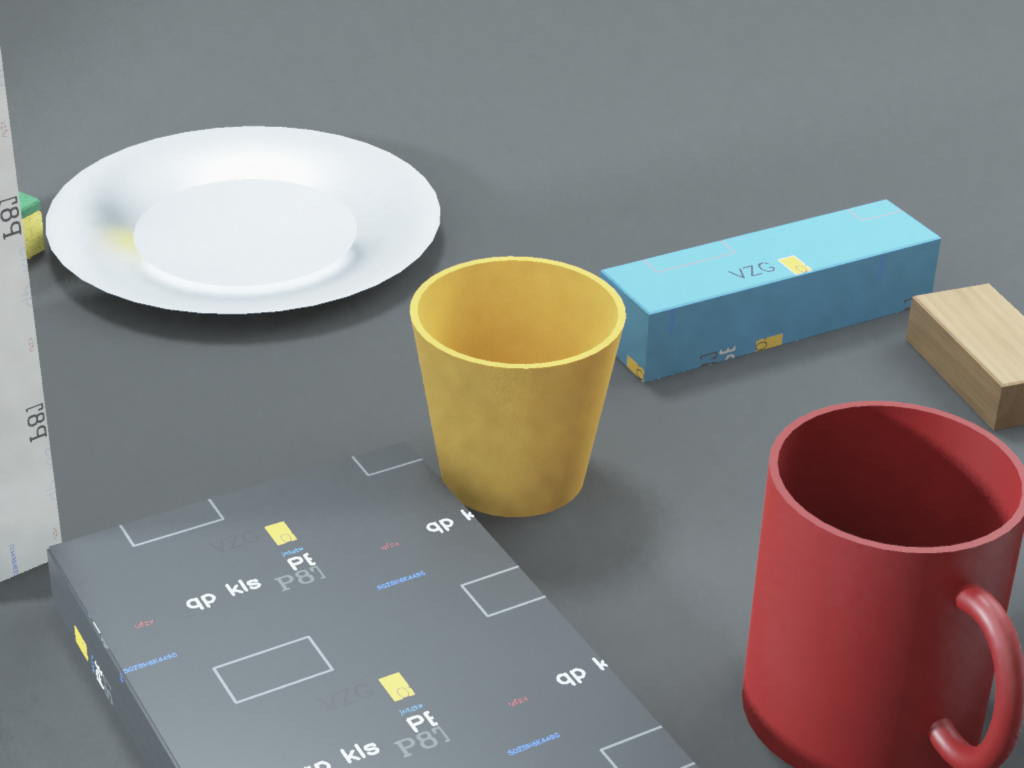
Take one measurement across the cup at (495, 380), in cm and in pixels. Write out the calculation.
Physical span ≈ 7.9 cm
Edge pixels: (419, 361), (602, 407)
Apparent span = √((602 - 419)² + (407 - 361)²) = 189 px
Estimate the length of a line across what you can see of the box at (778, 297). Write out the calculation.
Physical span ≈ 5.8 cm
Edge pixels: (762, 231), (789, 342)
Apparent span = √((789 - 762)² + (342 - 231)²) = 114 px
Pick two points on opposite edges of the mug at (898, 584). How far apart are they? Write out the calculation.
Physical span ≈ 9.0 cm
Edge pixels: (755, 584), (1012, 584)
Apparent span = 1012 - 755 = 257 px
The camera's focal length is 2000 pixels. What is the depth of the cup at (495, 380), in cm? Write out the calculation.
Depth = focal length × physical span / apparent span = 2000 × 7.9 / 189 = 83.6 cm
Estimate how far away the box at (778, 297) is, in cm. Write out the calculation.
Depth = focal length × physical span / apparent span = 2000 × 5.8 / 114 = 101.8 cm
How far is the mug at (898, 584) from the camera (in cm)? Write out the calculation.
Depth = focal length × physical span / apparent span = 2000 × 9.0 / 257 = 70.0 cm
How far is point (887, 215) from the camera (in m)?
1.008
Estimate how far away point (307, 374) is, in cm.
94.3
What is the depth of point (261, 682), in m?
0.720
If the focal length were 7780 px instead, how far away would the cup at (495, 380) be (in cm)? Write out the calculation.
Depth = focal length × physical span / apparent span = 7780 × 7.9 / 189 = 325.2 cm
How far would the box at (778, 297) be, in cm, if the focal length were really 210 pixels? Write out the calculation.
Depth = focal length × physical span / apparent span = 210 × 5.8 / 114 = 10.7 cm
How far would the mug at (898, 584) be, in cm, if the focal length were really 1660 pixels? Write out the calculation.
Depth = focal length × physical span / apparent span = 1660 × 9.0 / 257 = 58.1 cm
